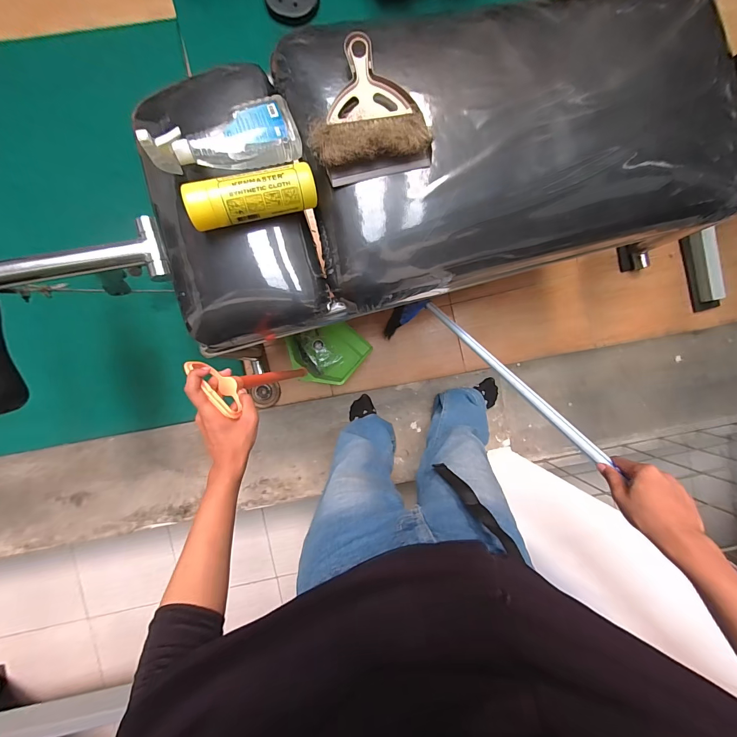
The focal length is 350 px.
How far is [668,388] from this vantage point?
1.269 m

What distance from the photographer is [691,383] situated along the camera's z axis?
4.190 feet

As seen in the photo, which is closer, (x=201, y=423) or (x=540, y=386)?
(x=201, y=423)

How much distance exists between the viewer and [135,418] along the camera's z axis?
1.449 m

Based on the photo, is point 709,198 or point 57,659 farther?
point 57,659

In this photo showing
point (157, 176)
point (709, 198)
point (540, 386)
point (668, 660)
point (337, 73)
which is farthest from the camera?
point (540, 386)

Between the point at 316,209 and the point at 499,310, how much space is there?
861 mm

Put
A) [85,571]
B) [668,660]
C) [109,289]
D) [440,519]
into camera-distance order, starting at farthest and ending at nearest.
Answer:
1. [85,571]
2. [109,289]
3. [440,519]
4. [668,660]

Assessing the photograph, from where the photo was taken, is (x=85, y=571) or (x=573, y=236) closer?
(x=573, y=236)

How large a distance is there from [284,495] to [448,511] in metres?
0.823

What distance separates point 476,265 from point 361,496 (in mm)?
449

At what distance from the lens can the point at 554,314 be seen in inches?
49.34

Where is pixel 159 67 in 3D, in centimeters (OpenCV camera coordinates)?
(-75.6, -109.2, 125.5)

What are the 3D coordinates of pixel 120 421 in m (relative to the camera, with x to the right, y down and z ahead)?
(-1.029, 0.222, 1.440)

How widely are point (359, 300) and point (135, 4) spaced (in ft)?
4.990

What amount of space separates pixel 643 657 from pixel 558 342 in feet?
3.735

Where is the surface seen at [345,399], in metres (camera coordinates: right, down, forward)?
(-0.078, 0.106, 1.179)

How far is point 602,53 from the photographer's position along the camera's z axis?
1.828 ft

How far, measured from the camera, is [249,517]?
1441 mm

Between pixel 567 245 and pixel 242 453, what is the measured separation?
664 millimetres

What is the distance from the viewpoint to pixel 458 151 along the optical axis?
1.831 feet

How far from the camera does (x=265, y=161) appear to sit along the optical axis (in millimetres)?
557

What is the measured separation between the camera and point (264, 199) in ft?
1.714
